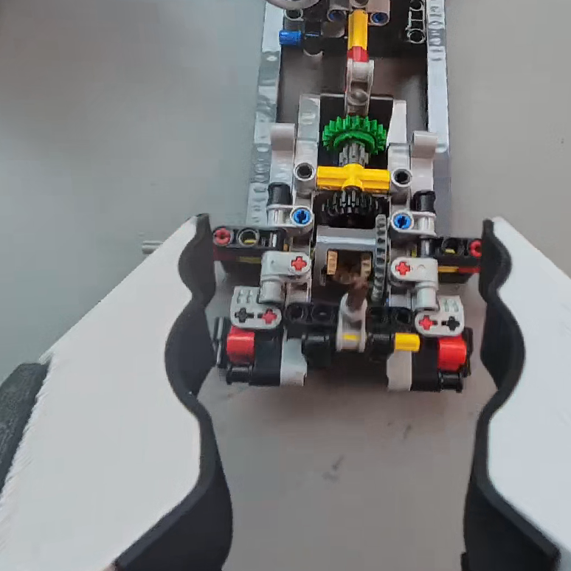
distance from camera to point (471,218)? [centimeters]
21.7 cm
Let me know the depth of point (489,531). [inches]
2.8 in
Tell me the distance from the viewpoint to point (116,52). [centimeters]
24.7 cm
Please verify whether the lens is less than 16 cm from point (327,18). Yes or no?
No
